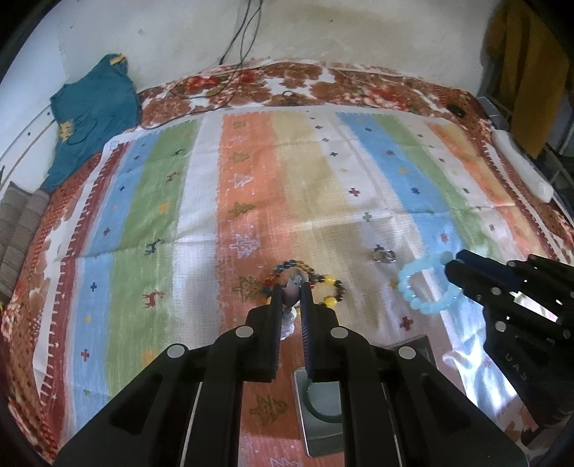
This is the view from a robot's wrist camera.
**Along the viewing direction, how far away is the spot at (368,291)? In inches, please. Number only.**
10.7

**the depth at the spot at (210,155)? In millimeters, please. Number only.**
417

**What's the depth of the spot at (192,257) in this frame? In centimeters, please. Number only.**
28.8

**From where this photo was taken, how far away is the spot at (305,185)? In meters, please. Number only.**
0.374

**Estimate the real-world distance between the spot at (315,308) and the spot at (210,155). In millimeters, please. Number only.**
420

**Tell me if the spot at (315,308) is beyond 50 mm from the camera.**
Yes.

